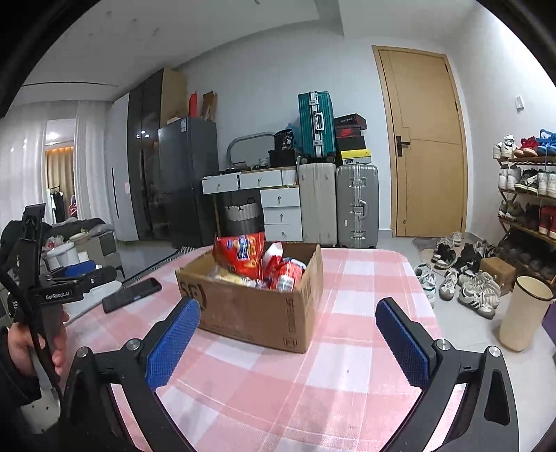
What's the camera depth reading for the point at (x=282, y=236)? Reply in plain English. I'd say 2.23 metres.
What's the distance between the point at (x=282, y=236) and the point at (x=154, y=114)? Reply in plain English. Roughly 2.71 metres.
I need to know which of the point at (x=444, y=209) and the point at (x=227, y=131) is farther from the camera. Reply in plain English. The point at (x=227, y=131) lies farther out.
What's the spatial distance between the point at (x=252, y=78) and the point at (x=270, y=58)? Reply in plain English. ~0.43 metres
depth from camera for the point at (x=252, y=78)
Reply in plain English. About 2.44 metres.
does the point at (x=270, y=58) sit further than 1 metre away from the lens Yep.
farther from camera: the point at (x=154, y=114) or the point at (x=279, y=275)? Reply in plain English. The point at (x=154, y=114) is further.
